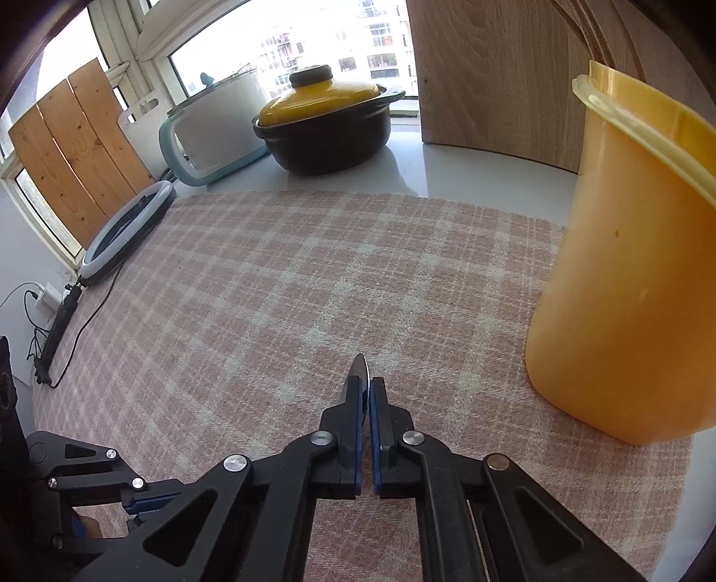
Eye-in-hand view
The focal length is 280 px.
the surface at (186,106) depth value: 9.6 inches.
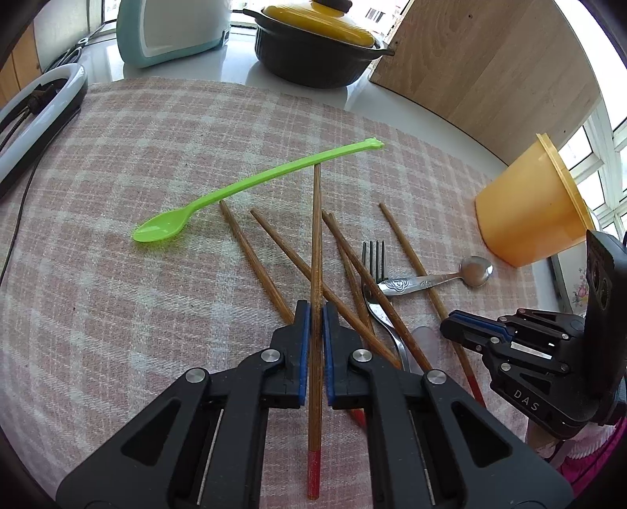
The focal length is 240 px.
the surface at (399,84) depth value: 12.4 inches.
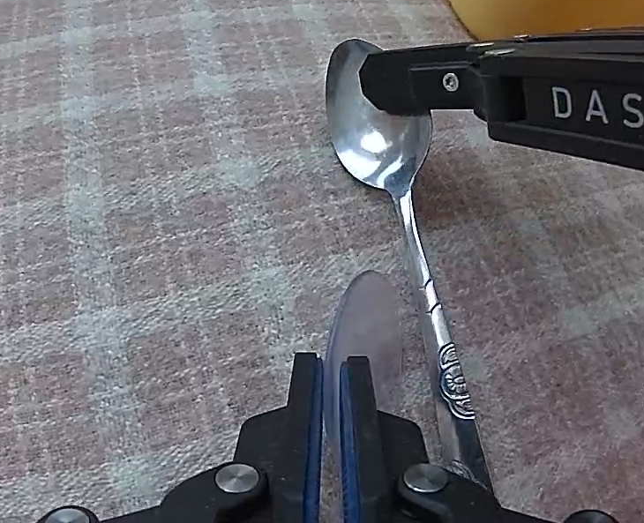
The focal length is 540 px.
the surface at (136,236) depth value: 5.8 inches.
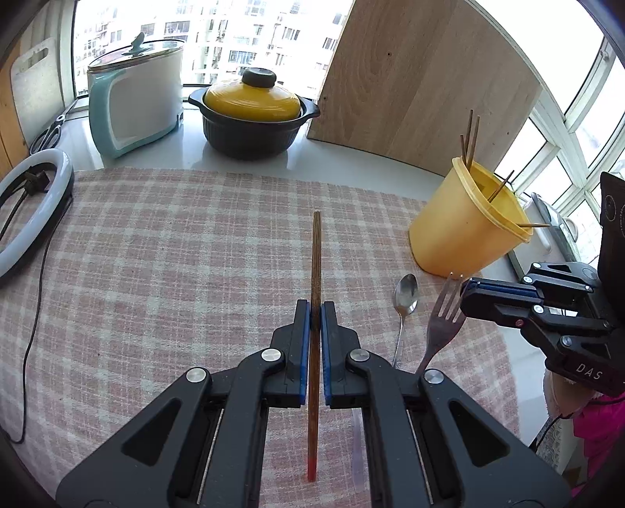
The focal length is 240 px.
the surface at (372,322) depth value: 9.7 inches.
